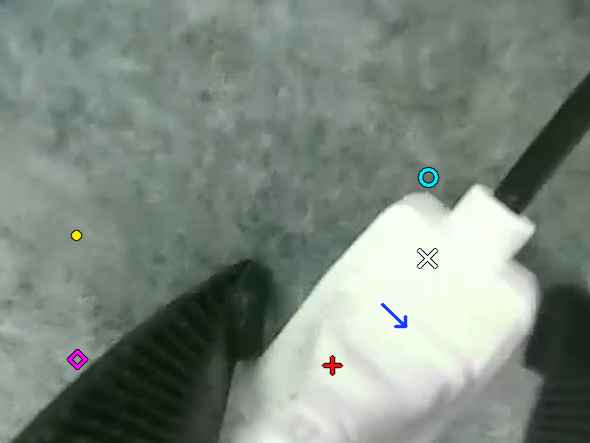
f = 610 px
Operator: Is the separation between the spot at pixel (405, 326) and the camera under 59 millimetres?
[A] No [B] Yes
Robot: [A] No
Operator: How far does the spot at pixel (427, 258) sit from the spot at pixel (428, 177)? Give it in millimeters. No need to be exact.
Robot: 19 millimetres
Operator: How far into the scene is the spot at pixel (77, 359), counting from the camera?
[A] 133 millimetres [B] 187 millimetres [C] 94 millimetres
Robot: [A] 133 millimetres
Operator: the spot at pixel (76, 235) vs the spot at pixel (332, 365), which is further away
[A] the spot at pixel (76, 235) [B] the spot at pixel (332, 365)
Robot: [A] the spot at pixel (76, 235)
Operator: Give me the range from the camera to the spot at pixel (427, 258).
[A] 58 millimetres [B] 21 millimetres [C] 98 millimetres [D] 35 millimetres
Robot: [C] 98 millimetres
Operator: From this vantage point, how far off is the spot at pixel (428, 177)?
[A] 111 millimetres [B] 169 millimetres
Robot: [A] 111 millimetres
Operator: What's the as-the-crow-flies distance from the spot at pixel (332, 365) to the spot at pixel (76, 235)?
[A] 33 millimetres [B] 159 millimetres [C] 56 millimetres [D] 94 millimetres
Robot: [C] 56 millimetres
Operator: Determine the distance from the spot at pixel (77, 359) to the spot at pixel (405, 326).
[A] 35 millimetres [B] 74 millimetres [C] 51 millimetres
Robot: [B] 74 millimetres
